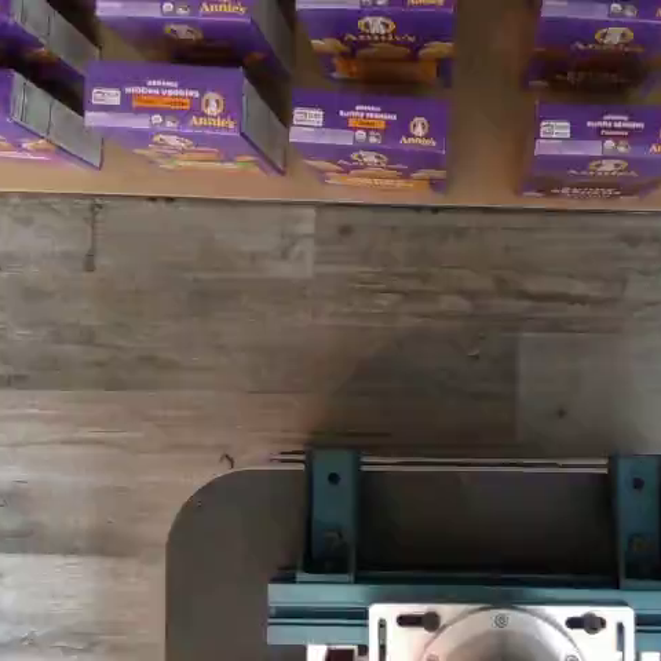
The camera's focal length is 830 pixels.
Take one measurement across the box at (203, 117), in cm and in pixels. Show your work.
True size ≈ 19.0 cm
Edge pixels: (85, 113), (278, 120)
Apparent size = √((278 - 85)² + (120 - 113)²) = 193 px
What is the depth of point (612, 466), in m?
0.644
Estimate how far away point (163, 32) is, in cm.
77.4
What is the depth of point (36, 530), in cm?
101.6
